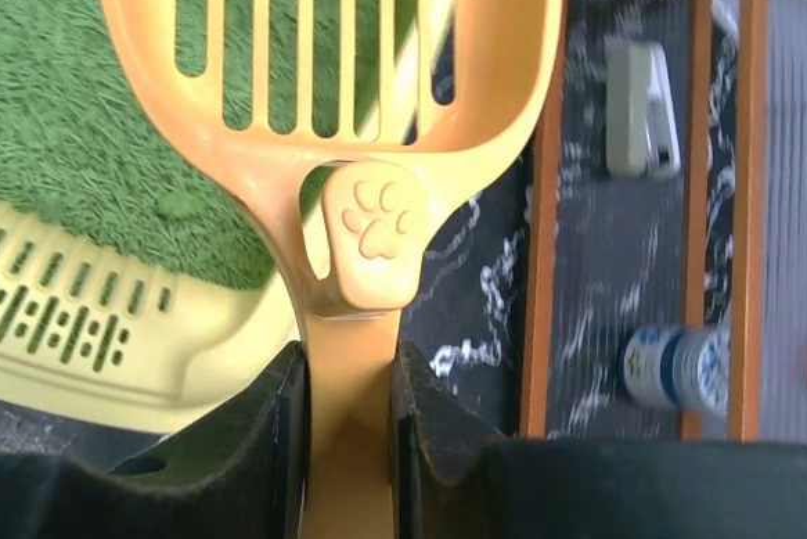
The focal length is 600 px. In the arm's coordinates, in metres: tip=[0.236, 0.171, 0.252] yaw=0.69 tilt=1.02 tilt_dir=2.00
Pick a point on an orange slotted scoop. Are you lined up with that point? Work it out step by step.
Orange slotted scoop: at (399, 184)
Spot straight below the gripper: (350, 355)
Offset right in the picture ≈ -0.005 m, after correcting for the viewing angle (in raw pixels, the point is right of the landing spot)
Offset up in the picture ≈ 0.034 m
Picture right, in the arm's axes = (cos(yaw), sin(yaw)) = (cos(0.69), sin(0.69)) = (0.771, 0.637)
Picture up, in the arm's axes = (-sin(yaw), cos(yaw)) = (-0.637, 0.771)
Move = offset right * picture right + offset up * picture up = -0.005 * (0.771, 0.637) + 0.034 * (-0.637, 0.771) = (-0.026, 0.023) m
New position = tip + move = (0.236, 0.171) + (-0.026, 0.023) = (0.210, 0.194) m
Length of the move = sqrt((-0.026)^2 + 0.023^2) = 0.035 m
Lined up (within 0.02 m)? 0.035 >= 0.02, so no
